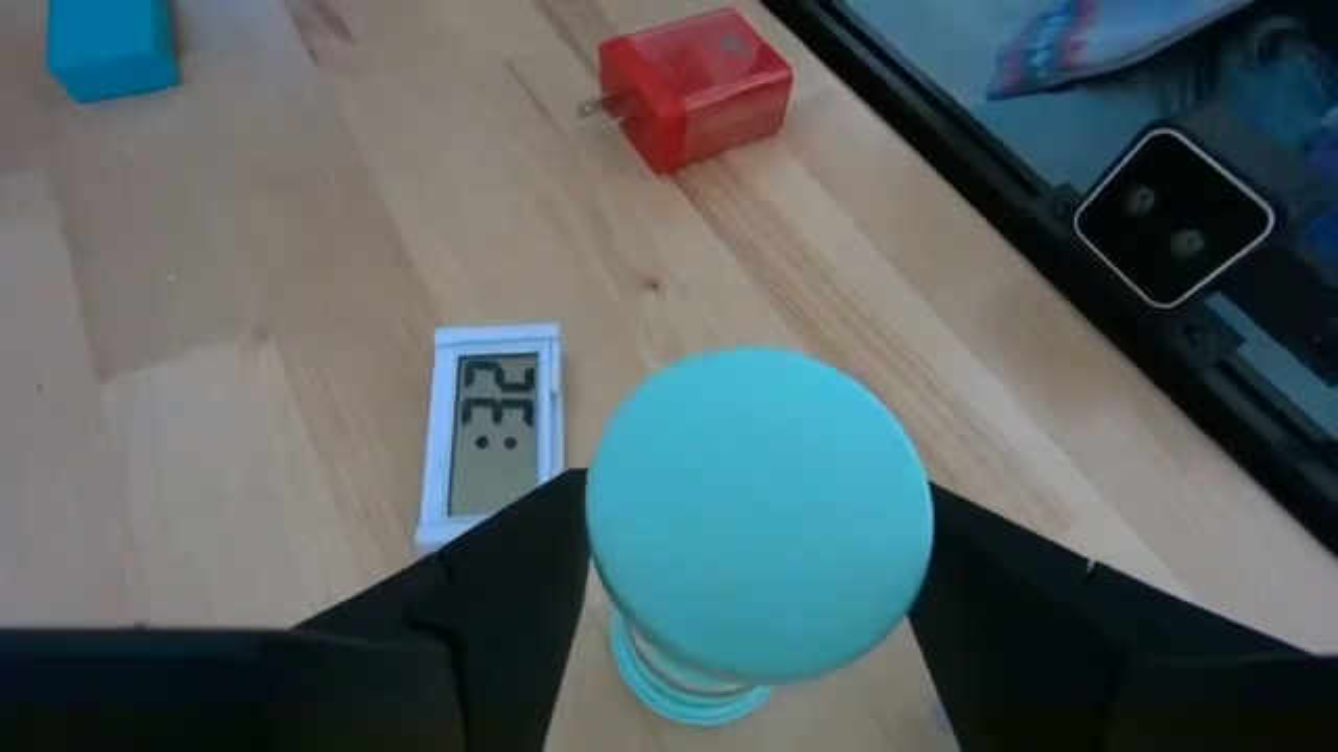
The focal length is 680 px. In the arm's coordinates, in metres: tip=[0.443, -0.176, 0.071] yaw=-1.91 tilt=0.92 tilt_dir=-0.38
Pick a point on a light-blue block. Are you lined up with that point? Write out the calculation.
Light-blue block: at (109, 34)
Going straight down, the gripper lands at: (737, 500)
Gap right in the image: about -0.213 m
Gap up in the image: about 0.195 m
Image right, in the arm's axes = (cos(yaw), sin(yaw)) = (cos(-1.91), sin(-1.91)) = (-0.333, -0.943)
Image up, in the arm's axes = (-sin(yaw), cos(yaw)) = (0.943, -0.333)
Move = gap right * image right + gap up * image up = -0.213 * (-0.333, -0.943) + 0.195 * (0.943, -0.333) = (0.255, 0.136) m
New position = tip + move = (0.443, -0.176) + (0.255, 0.136) = (0.698, -0.040) m
Length of the move = sqrt(0.255^2 + 0.136^2) = 0.289 m
Lined up (within 0.02 m)? 0.289 >= 0.02, so no
